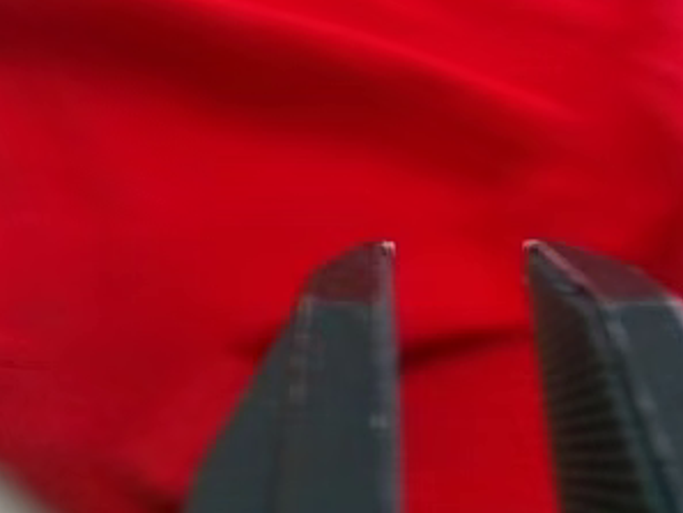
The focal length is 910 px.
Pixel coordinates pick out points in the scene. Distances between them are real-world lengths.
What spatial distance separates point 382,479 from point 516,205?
135 millimetres

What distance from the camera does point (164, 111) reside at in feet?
0.678

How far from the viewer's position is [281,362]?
0.240 ft

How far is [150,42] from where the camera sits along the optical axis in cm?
21.2

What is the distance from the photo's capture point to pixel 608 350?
0.071m

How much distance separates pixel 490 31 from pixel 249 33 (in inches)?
2.47

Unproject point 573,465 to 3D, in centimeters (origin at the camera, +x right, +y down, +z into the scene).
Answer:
(2.0, 1.7, 7.7)

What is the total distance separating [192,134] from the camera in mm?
202

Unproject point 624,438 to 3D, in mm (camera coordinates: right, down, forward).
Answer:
(20, 13, 66)

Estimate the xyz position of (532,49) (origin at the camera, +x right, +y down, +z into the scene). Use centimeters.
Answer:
(4.8, -5.2, 22.4)

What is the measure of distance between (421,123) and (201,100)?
0.051 m

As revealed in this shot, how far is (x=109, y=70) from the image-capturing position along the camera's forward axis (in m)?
0.213

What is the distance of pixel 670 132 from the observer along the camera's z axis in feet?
0.671

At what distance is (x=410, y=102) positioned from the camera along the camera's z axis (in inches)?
7.97

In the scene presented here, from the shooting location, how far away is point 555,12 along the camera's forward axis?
23.2 centimetres
